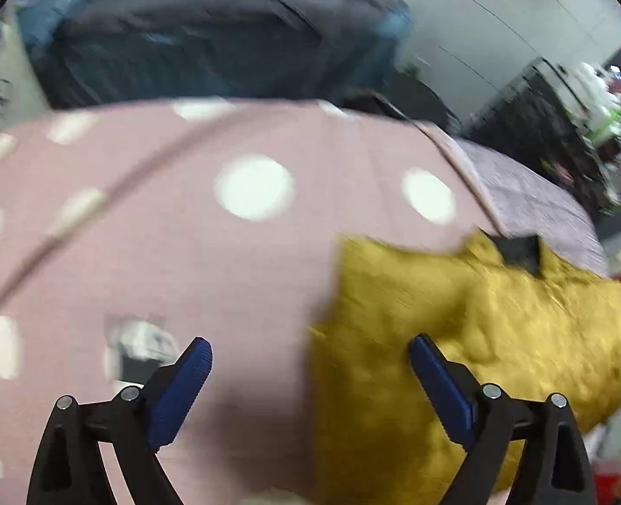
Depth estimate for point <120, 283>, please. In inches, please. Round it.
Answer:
About 8 in
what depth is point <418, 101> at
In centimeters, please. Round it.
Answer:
About 78 cm
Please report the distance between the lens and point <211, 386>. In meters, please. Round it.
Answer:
About 0.18 m
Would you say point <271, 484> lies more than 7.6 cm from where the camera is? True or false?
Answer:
True
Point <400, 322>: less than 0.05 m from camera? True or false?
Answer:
False
